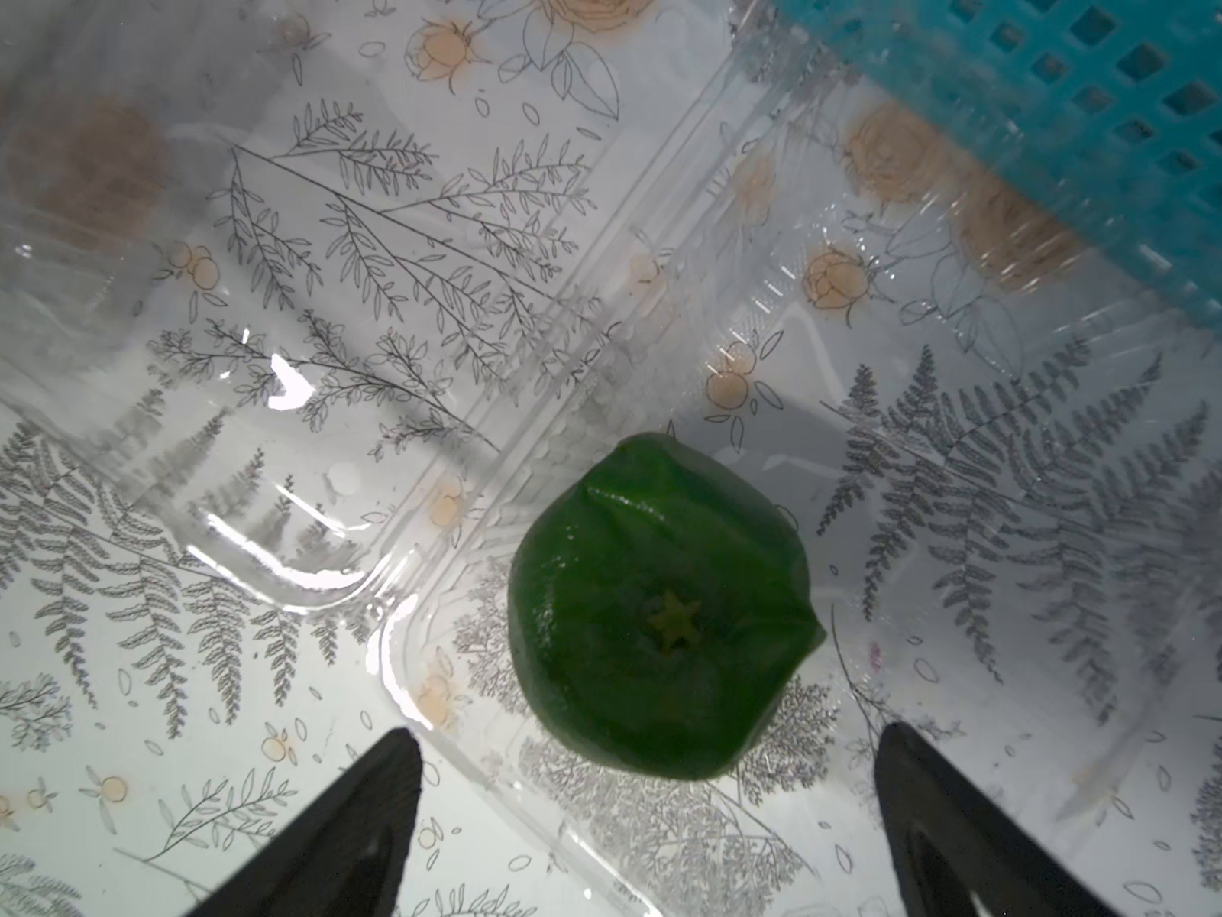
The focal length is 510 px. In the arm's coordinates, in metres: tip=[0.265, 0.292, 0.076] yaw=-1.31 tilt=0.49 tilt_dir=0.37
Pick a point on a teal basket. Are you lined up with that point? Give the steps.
Teal basket: at (1171, 119)
Where the gripper would land: (655, 643)
Offset right in the picture ≈ 0.116 m
Offset up in the picture ≈ 0.124 m
Picture right, in the arm's axes = (cos(yaw), sin(yaw)) = (cos(-1.31), sin(-1.31)) = (0.258, -0.966)
Picture up, in the arm's axes = (-sin(yaw), cos(yaw)) = (0.966, 0.258)
Move = offset right × picture right + offset up × picture up = 0.116 × (0.258, -0.966) + 0.124 × (0.966, 0.258) = (0.150, -0.080) m
New position = tip + move = (0.265, 0.292) + (0.150, -0.080) = (0.415, 0.212) m
Distance to move = √(0.150² + (-0.080)²) = 0.170 m
Lined up (within 0.02 m)? 0.170 ≥ 0.02, so no
